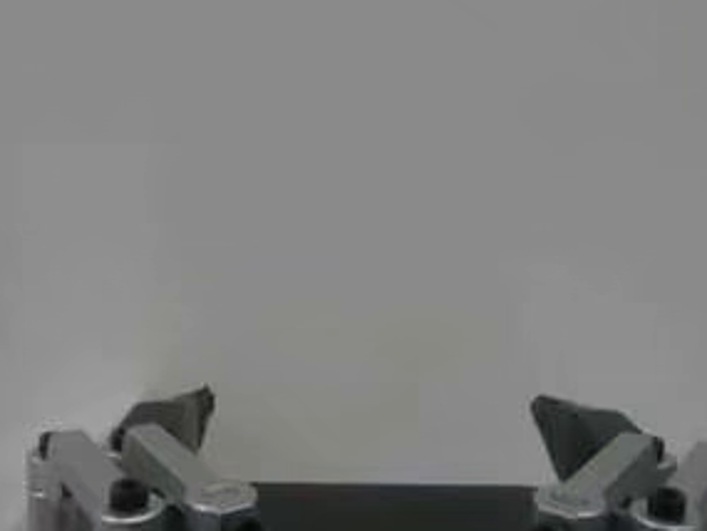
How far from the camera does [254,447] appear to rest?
722 mm

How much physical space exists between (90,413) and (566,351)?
16.11 inches

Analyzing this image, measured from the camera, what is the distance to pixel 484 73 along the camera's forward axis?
0.630 meters

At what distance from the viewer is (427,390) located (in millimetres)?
690

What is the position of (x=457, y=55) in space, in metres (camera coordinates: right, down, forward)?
(0.081, -0.164, 0.630)

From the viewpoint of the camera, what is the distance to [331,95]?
2.134 feet

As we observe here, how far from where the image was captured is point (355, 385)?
27.49 inches

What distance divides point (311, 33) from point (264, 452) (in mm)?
359

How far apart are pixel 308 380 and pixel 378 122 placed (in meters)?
0.226

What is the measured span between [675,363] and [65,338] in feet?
1.694

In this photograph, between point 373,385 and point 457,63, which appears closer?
point 457,63

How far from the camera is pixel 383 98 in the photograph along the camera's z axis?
2.117ft

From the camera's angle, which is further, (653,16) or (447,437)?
(447,437)

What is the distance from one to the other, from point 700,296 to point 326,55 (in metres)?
0.351

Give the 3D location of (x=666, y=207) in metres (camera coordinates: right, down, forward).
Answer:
(0.242, -0.046, 0.633)

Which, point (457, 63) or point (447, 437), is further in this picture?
point (447, 437)

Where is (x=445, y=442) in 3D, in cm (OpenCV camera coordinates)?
(7.7, 14.7, 69.8)

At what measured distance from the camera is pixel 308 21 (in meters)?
0.640

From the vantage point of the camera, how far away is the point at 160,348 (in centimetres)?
71.6

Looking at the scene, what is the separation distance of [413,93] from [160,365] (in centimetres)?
32.1

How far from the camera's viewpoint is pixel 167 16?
25.76 inches
